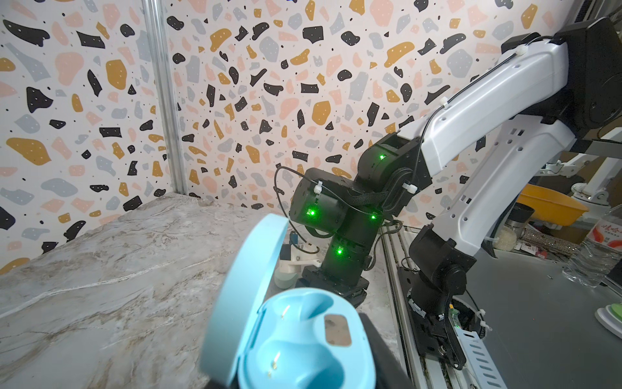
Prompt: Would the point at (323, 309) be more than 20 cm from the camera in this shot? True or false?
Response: false

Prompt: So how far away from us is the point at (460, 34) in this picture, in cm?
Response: roughly 50.9 cm

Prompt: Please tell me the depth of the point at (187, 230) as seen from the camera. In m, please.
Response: roughly 0.565 m

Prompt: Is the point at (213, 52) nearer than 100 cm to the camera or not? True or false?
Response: true

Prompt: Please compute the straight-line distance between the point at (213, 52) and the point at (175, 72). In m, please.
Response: roughly 0.140 m

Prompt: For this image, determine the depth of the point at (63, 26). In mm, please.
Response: roughly 429 mm

